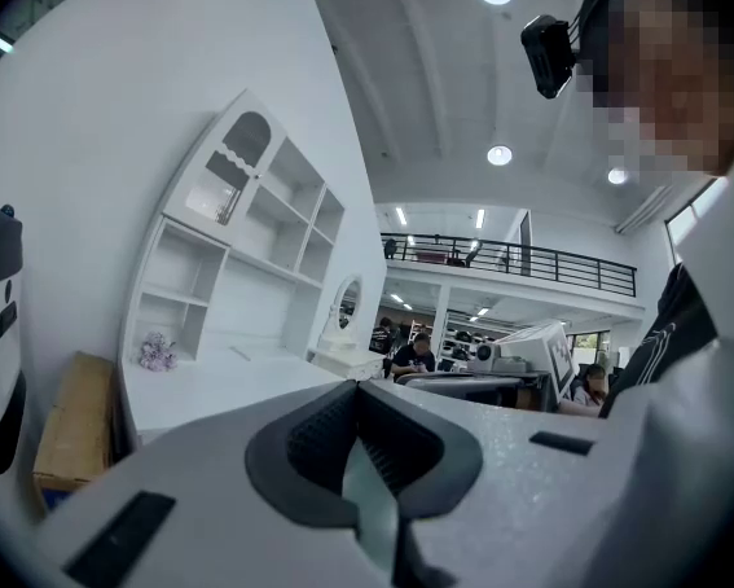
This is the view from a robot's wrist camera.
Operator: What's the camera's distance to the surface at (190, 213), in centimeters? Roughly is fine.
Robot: ~50cm
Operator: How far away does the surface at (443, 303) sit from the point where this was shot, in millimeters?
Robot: ~4406mm
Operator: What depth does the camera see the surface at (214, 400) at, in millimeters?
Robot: ~450mm
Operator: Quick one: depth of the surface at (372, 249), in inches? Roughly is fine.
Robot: ~100in
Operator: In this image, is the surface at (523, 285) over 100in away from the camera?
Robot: Yes
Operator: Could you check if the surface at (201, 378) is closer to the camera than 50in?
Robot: Yes
